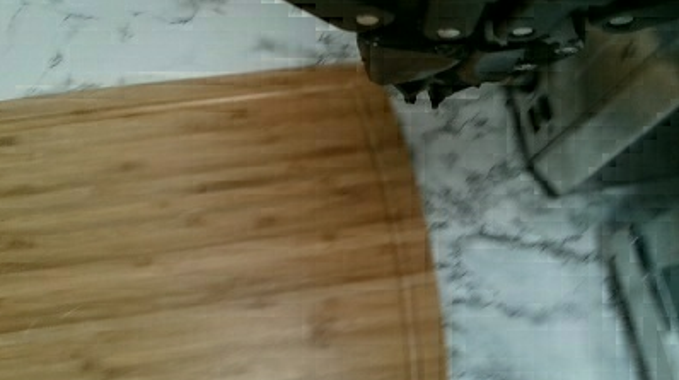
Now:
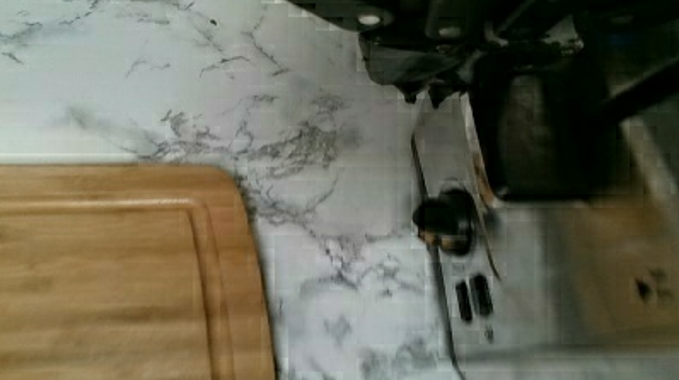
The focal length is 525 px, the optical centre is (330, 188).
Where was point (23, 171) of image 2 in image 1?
[247, 76]
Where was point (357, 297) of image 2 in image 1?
[460, 139]
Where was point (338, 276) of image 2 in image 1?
[446, 127]
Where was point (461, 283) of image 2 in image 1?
[531, 108]
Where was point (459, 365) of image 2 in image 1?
[533, 163]
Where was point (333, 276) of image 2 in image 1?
[442, 128]
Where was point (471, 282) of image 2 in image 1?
[538, 103]
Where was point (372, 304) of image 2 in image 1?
[471, 142]
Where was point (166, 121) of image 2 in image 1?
[321, 41]
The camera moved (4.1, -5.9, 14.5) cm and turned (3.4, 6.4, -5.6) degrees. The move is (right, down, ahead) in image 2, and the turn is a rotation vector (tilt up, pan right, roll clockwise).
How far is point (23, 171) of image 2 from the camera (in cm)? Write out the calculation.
Match in image 1: (247, 76)
Lens distortion: small
With the camera's turn undone = (247, 76) rotated by (-3.4, -6.4, 5.6) degrees = (197, 95)
Shift in x = 197 − 23 = 174 px
Pixels from centre = 197 − 330 = -133 px
Depth = (focal length × move right − pixels from centre × move ahead) / shift = (525 × 4.1 − (-133) × 14.5) / 174 = (2152.5 − (-1928.5)) / 174 = 4081 / 174 = 23.5 cm
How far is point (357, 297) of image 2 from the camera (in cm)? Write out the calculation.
Match in image 1: (460, 139)
Lens distortion: small
With the camera's turn undone = (460, 139) rotated by (-3.4, -6.4, 5.6) degrees = (401, 181)
Shift in y = 181 − 297 = -116 px
Pixels from centre = 181 − 188 = -7 px
Depth = (focal length × move down − pixels from centre × move ahead) / shift = (525 × (-5.9) − (-7) × 14.5) / (-116) = (-3097.5 − (-101.5)) / (-116) = -2996 / (-116) = 25.8 cm
